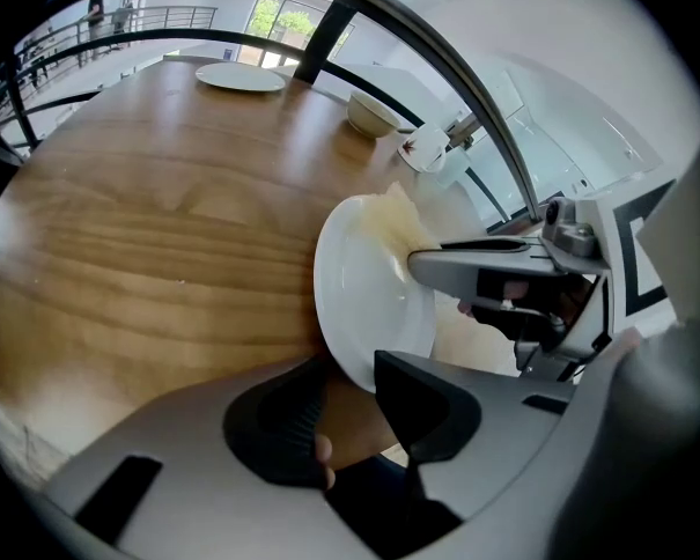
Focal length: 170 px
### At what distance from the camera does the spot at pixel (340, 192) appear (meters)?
0.171m

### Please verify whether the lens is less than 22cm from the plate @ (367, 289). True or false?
True

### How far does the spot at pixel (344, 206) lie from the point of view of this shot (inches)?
5.4in

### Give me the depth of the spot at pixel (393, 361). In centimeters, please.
8.5cm

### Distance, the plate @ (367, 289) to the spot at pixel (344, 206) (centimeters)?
7.1cm

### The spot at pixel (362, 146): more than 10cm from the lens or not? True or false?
True

